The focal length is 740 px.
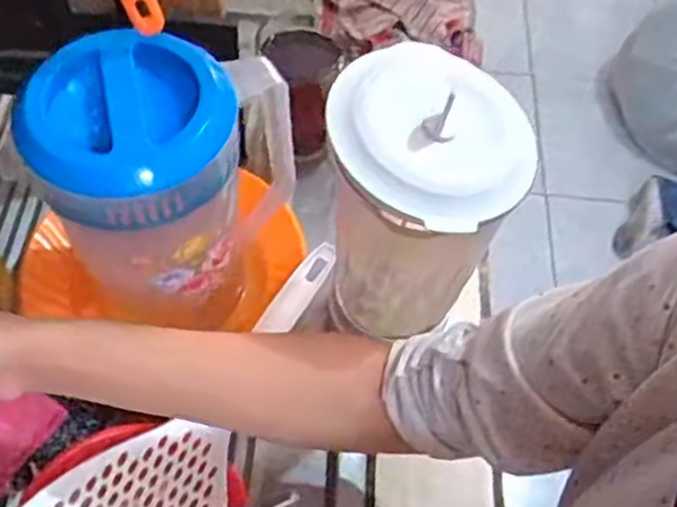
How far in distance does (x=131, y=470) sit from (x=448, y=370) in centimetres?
23.1

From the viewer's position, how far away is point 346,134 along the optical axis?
0.39 meters

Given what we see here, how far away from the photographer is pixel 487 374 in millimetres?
370

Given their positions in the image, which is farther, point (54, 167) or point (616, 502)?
point (54, 167)

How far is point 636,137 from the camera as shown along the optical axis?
1708 mm

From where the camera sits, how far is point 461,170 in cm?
39.1

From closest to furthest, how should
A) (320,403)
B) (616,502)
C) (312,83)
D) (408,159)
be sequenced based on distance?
(616,502) < (408,159) < (320,403) < (312,83)

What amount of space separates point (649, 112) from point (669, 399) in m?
1.58

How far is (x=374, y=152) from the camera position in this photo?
0.38 meters

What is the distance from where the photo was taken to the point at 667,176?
5.782 ft

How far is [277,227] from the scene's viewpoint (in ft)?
2.04

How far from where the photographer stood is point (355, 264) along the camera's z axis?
471 mm

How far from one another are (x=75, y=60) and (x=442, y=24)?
444 mm

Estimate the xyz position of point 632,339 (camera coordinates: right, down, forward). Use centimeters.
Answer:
(12.5, 3.7, 31.3)

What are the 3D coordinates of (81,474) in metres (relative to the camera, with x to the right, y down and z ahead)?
(-0.165, 0.141, 0.479)

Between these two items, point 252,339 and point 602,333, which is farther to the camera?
point 252,339

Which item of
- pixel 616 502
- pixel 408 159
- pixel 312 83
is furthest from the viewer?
pixel 312 83

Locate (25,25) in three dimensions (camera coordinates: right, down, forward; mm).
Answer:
(-223, -162, 529)

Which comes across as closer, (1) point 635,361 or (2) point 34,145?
(1) point 635,361

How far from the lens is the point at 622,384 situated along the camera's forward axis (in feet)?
1.04

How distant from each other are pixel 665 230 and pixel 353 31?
1225 mm

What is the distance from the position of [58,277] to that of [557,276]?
1.37 m

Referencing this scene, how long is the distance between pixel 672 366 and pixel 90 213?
1.035 feet
